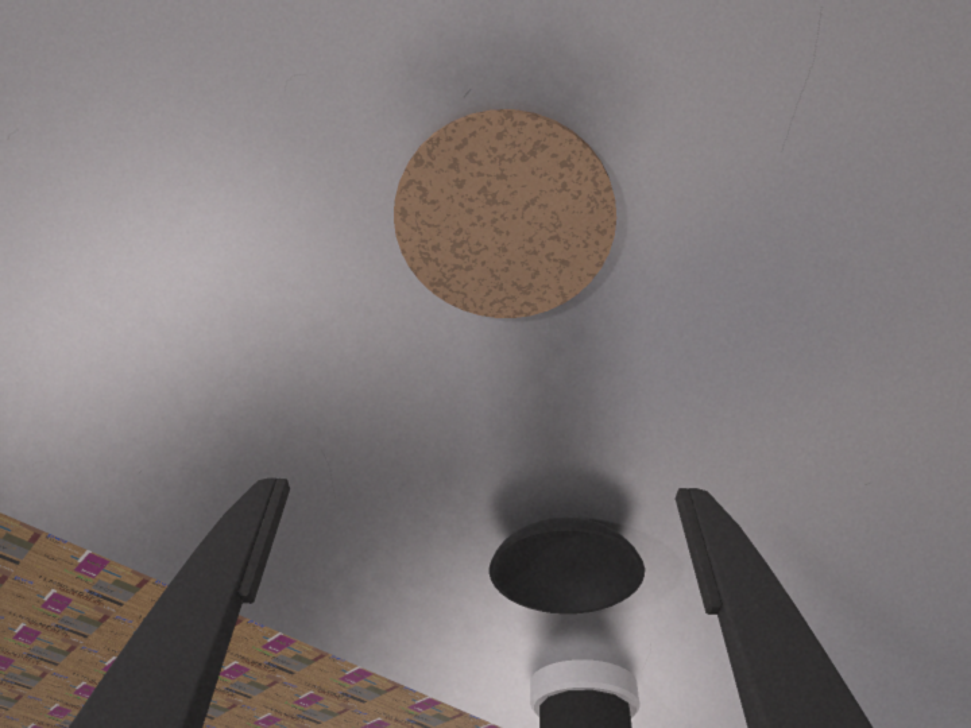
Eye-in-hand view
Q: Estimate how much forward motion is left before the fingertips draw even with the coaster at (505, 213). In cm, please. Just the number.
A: 13.3
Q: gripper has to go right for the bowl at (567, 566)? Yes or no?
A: Yes.
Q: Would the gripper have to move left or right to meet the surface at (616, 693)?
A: right
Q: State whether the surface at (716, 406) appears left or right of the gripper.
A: right
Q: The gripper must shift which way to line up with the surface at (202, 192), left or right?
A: left
